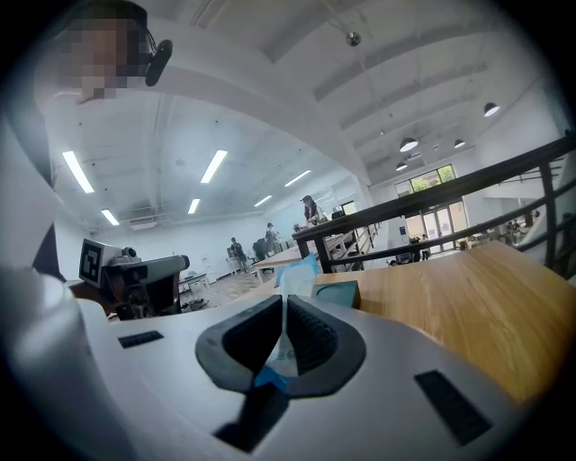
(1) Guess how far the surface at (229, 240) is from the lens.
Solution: The surface at (229, 240) lies at roughly 20.8 feet from the camera.
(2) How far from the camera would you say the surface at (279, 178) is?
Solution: The estimated depth of the surface at (279, 178) from the camera is 19.9 feet.
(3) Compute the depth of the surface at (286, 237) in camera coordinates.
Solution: The estimated depth of the surface at (286, 237) from the camera is 21.9 feet.
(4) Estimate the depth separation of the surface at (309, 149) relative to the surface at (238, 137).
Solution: Along the depth axis, the surface at (309, 149) lies beyond the surface at (238, 137) by 5.3 feet.
